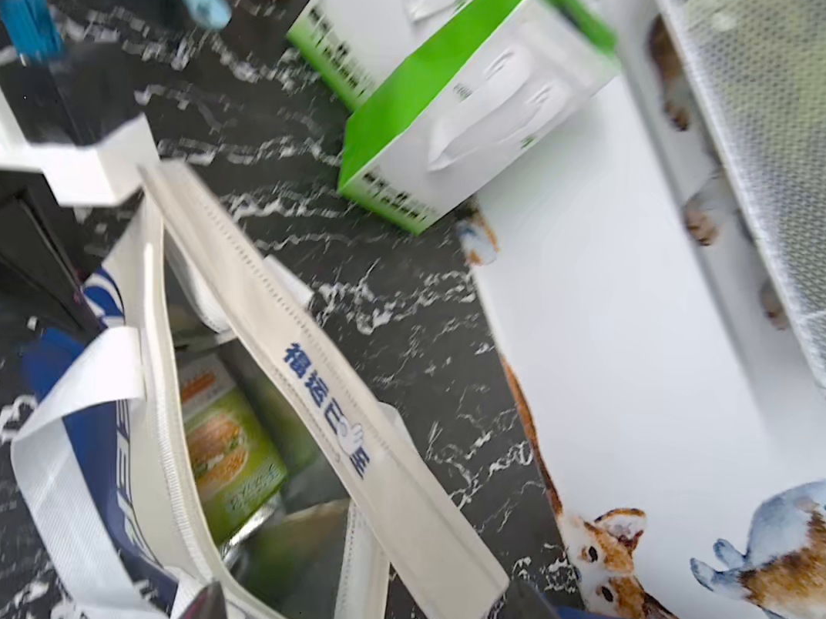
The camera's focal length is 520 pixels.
distance from camera to the bag located at <518, 61>: 0.423 m
the bag located at <518, 61> real width: 0.136 m
